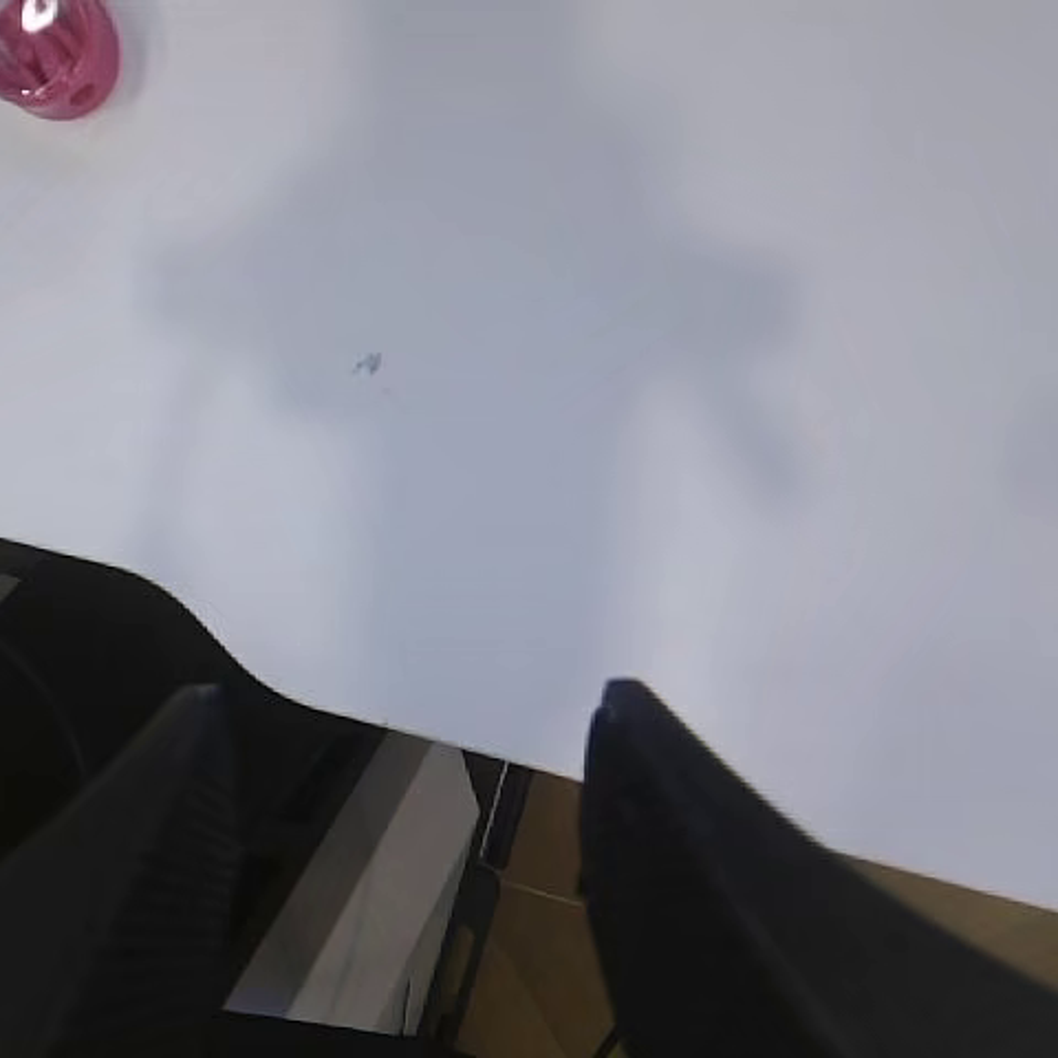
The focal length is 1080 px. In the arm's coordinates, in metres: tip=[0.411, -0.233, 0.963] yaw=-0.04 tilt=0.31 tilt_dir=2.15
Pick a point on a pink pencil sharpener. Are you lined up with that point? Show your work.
Pink pencil sharpener: at (45, 56)
Going straight down, the gripper lands at: (506, 469)
Offset right in the picture ≈ -0.119 m
Offset up in the picture ≈ 0.105 m
Picture right, in the arm's axes = (cos(yaw), sin(yaw)) = (cos(-0.04), sin(-0.04)) = (0.999, -0.040)
Picture up, in the arm's axes = (-sin(yaw), cos(yaw)) = (0.040, 0.999)
Move = offset right × picture right + offset up × picture up = -0.119 × (0.999, -0.040) + 0.105 × (0.040, 0.999) = (-0.115, 0.110) m
Goal = tip + move = (0.411, -0.233) + (-0.115, 0.110) = (0.296, -0.123) m
Length of the move = √((-0.115)² + 0.110²) = 0.159 m
Lined up (within 0.02 m)? 0.159 ≥ 0.02, so no
